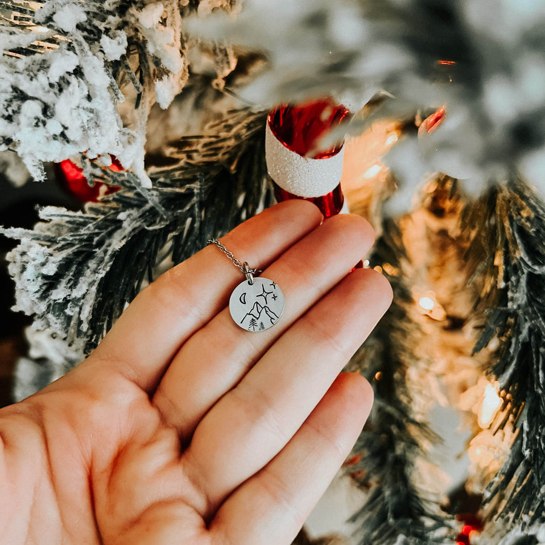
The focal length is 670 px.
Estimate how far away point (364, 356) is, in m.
0.229
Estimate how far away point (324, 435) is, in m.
0.186
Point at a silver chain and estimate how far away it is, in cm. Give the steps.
Position in the image: (233, 258)
Edges: (209, 238), (258, 274)
Apparent span = sqrt((258 - 209)^2 + (274 - 238)^2) = 61 px
Physical span: about 1.9 cm
Distance from the camera = focal length * physical span / apparent span = 670 * 1.9 / 61 = 20.9 cm
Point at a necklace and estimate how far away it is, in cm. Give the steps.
Position in the image: (254, 297)
Edges: (216, 238), (269, 327)
Apparent span = sqrt((269 - 216)^2 + (327 - 238)^2) = 104 px
Physical span: about 3.1 cm
Distance from the camera = focal length * physical span / apparent span = 670 * 3.1 / 104 = 20.0 cm
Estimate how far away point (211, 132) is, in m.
0.222
